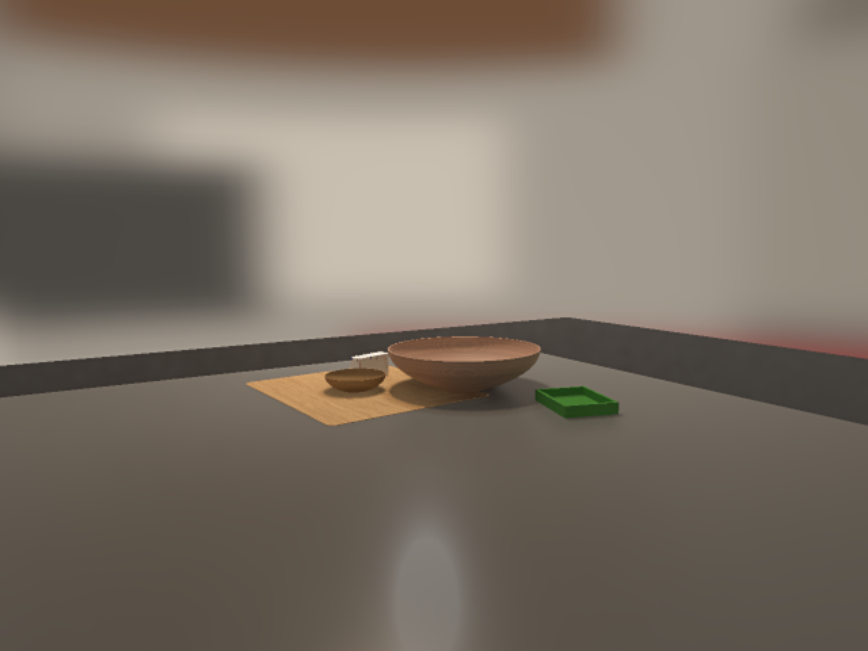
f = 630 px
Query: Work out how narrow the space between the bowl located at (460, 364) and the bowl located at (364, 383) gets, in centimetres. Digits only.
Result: 2.0
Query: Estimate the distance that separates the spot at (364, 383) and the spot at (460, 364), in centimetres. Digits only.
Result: 16.0
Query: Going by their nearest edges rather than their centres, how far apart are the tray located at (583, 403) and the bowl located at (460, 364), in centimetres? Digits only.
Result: 3.5
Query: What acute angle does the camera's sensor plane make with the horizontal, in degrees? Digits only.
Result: 83
